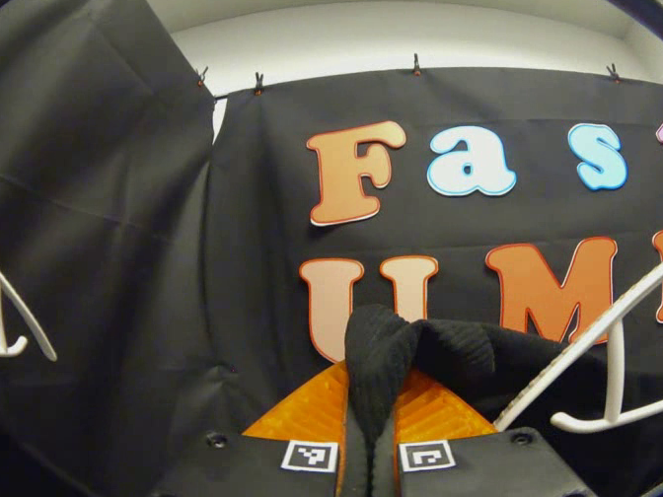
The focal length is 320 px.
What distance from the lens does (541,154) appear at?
64.6 centimetres

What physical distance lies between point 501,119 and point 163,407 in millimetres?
1216

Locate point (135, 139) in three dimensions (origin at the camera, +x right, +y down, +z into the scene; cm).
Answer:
(-49.5, -27.9, 62.7)

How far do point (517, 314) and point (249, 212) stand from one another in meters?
0.766

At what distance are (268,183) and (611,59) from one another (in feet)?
7.433

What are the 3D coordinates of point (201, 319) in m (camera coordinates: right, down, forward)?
(-0.341, 0.218, 0.762)

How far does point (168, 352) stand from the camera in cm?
65.4

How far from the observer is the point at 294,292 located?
0.813 m

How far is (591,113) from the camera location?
620mm

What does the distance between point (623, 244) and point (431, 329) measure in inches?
30.41

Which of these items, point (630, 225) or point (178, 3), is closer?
point (630, 225)

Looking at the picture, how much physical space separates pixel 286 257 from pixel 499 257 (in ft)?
1.732

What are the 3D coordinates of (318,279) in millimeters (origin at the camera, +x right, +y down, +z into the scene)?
(-34, 88, 782)

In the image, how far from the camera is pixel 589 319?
53.5 centimetres

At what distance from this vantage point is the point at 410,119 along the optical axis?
2.603 ft

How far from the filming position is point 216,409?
68.8 centimetres

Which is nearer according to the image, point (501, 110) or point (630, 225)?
point (630, 225)

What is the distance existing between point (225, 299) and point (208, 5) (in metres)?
2.317

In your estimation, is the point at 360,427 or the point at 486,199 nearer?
the point at 360,427

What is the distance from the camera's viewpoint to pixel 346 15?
134.0 centimetres

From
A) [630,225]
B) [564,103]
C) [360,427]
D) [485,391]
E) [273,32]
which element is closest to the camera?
[360,427]

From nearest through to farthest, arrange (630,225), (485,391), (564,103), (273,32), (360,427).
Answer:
(360,427), (485,391), (630,225), (564,103), (273,32)

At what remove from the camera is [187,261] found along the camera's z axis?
30.50 inches
